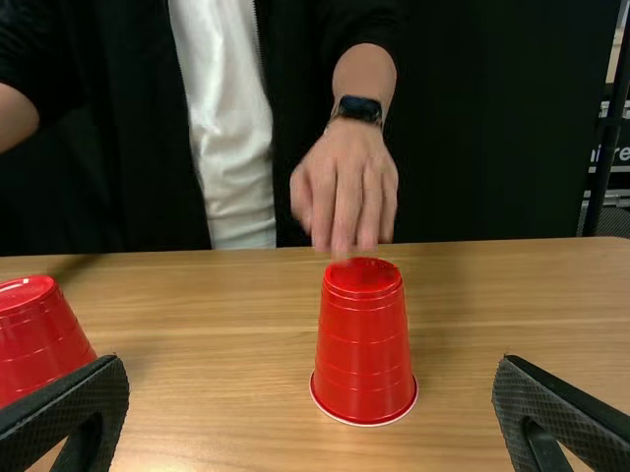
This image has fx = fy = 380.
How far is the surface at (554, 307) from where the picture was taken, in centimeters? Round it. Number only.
44
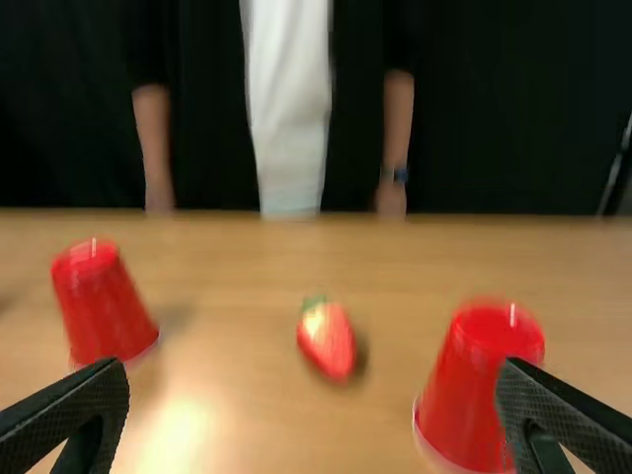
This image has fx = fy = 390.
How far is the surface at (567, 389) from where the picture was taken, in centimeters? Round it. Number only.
7
